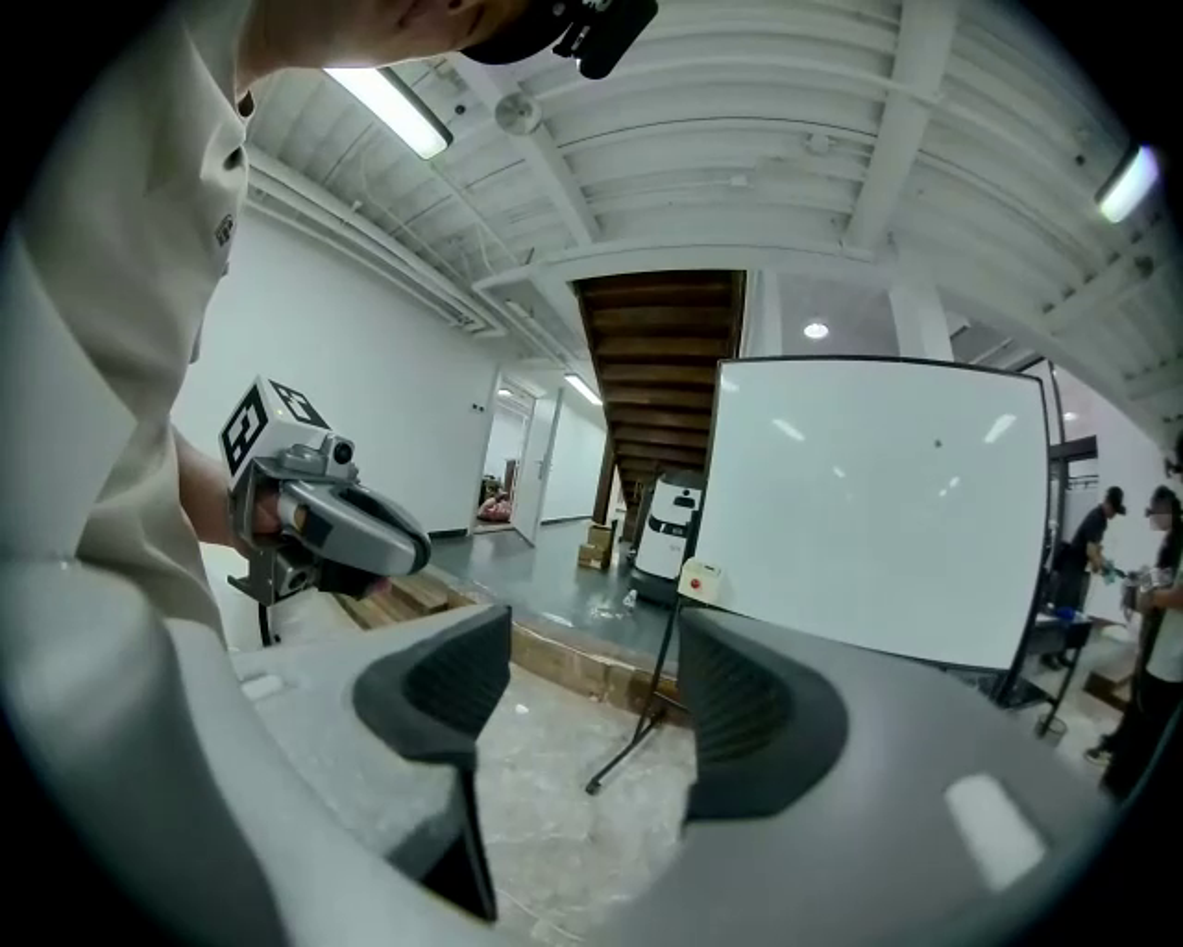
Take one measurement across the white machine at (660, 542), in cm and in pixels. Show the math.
Actual size ~ 100.4 cm
Endpoints: (645, 596), (681, 472)
Size in the image = sqrt((681 - 645)**2 + (596 - 472)**2) = 129 px
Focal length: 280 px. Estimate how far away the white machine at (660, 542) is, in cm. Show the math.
Distance from the camera = focal length * actual size / size in the image = 280 * 100.4 / 129 = 217.9 cm
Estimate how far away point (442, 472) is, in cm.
274.8
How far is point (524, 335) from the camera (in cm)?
290.8
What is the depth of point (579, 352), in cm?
330.9
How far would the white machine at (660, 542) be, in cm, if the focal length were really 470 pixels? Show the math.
Distance from the camera = focal length * actual size / size in the image = 470 * 100.4 / 129 = 365.8 cm
